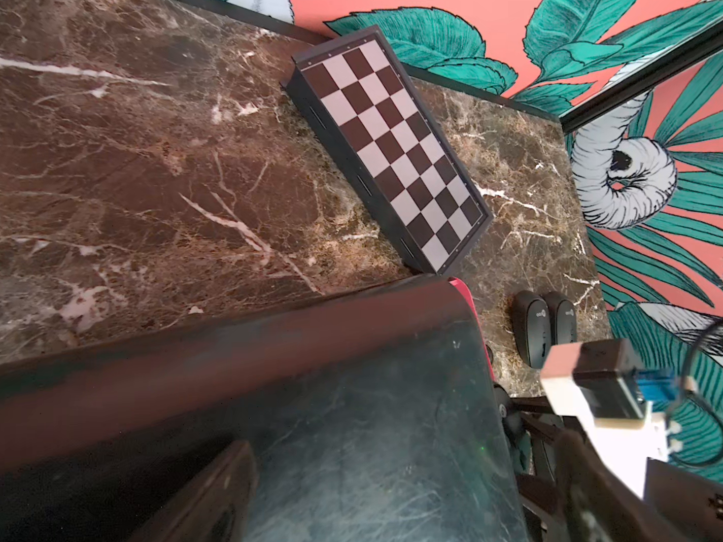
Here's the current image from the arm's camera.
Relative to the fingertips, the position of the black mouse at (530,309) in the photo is higher.
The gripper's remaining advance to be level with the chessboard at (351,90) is 31.1 cm.
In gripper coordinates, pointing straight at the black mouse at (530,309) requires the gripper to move down.
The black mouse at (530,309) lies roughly 38.2 cm from the fingertips.
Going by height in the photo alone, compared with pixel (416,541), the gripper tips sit higher.
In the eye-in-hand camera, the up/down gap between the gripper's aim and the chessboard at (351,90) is 7.9 cm up.
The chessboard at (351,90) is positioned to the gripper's left.
